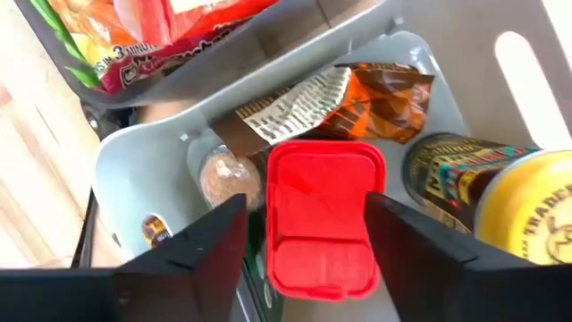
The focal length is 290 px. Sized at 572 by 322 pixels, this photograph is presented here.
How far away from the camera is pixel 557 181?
3.18 inches

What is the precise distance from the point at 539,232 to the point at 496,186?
0.016 meters

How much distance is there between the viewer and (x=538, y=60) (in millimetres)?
176

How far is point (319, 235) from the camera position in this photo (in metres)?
0.116

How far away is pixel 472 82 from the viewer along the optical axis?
0.180 meters

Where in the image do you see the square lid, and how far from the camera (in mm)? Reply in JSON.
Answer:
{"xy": [357, 206], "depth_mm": 114}

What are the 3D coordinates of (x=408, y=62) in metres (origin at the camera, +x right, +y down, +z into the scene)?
(0.077, -0.059, 0.178)

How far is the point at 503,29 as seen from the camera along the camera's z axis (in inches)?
6.91

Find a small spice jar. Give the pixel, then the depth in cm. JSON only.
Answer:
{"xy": [223, 179], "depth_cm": 14.3}

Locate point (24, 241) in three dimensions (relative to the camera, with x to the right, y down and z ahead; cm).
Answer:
(-20.6, 6.6, 22.8)

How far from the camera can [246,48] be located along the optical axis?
19.0 centimetres

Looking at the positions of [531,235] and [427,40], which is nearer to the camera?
[531,235]

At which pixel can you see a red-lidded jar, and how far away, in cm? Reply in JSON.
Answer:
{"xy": [322, 216], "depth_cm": 11.6}

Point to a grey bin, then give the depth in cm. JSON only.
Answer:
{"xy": [134, 171], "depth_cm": 14.8}

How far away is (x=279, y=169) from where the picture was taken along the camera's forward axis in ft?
0.380

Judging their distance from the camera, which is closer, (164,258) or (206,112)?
(164,258)

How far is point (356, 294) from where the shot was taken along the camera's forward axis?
118mm

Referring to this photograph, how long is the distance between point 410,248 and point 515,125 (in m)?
0.162

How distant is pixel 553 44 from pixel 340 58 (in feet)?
0.421

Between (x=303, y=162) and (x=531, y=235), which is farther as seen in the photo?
(x=303, y=162)

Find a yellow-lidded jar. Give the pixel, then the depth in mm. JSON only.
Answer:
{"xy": [500, 197], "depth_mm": 88}

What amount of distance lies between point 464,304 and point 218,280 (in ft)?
0.180

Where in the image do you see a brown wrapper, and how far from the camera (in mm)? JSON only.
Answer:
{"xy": [357, 99], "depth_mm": 153}
